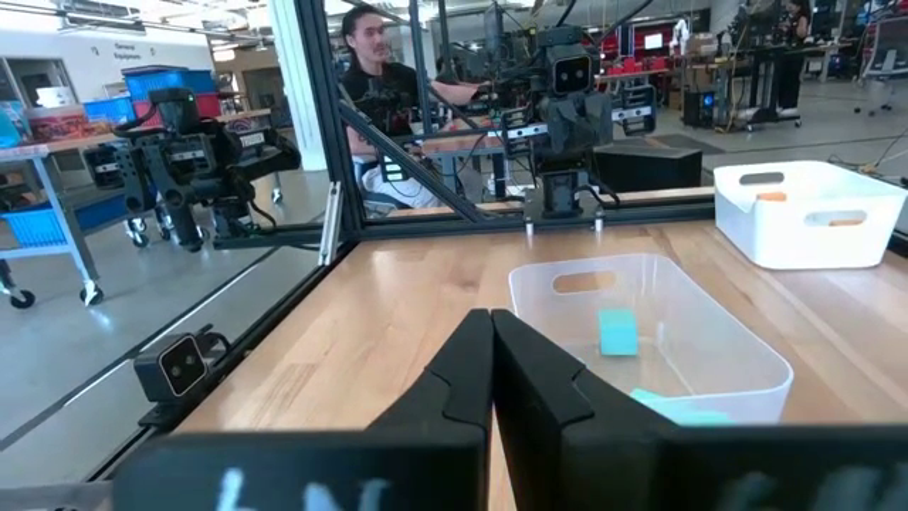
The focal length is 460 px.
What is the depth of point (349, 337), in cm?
50.0
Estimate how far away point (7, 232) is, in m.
2.887
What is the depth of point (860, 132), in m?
3.933
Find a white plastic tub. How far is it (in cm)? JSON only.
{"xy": [704, 362], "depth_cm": 34.9}
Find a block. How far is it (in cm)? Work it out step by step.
Position in the image: (616, 318)
Endpoints: (618, 310), (618, 355)
Span in the image = 355 - 310 = 45 px
True span ≈ 4.1 cm
Depth = focal length × true span / span in the image = 460 × 4.1 / 45 = 41.9 cm
